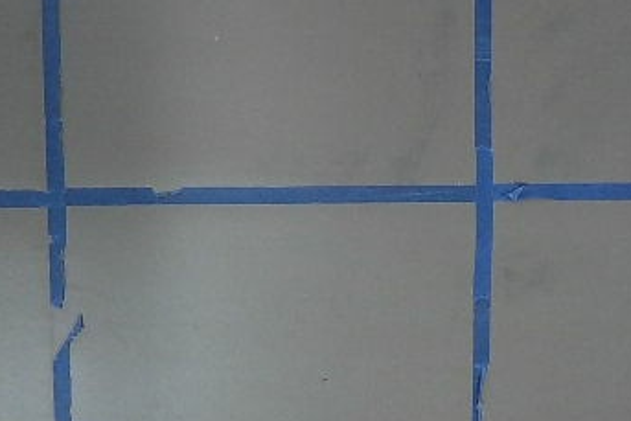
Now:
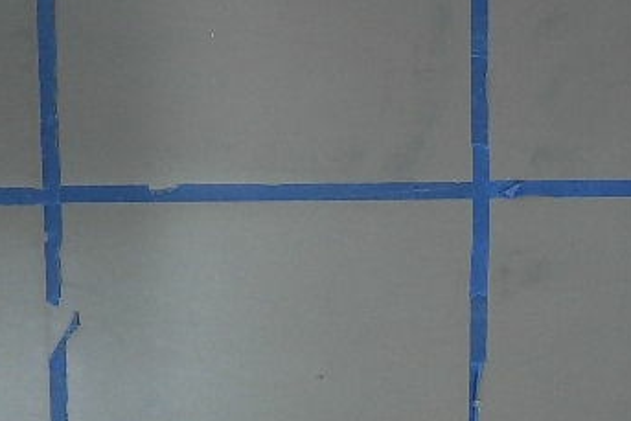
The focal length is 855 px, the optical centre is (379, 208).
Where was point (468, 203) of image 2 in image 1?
[471, 205]
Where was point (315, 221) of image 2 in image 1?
[318, 224]
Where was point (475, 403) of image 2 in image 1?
[478, 406]
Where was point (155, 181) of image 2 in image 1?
[159, 183]
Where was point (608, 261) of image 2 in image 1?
[611, 264]
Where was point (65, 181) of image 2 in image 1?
[69, 183]
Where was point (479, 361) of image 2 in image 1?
[482, 364]
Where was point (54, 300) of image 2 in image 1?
[57, 303]
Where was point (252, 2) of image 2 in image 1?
[256, 5]
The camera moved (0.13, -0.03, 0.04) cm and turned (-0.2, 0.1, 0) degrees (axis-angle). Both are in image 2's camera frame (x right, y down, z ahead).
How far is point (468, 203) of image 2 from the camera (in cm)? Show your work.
Match in image 1: (471, 205)
Lens distortion: small
With the camera's turn undone = (471, 205) rotated by (0.2, -0.1, 0) degrees = (469, 202)
Shift in x = 469 - 468 = 1 px, too small to triangulate
Depth: about 49.2 cm
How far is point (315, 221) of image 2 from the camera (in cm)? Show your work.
Match in image 1: (318, 224)
Lens distortion: small
With the camera's turn undone = (318, 224) rotated by (0.2, -0.1, 0) degrees = (317, 221)
Shift in x = 317 - 315 = 2 px, too small to triangulate
Depth: about 48.9 cm
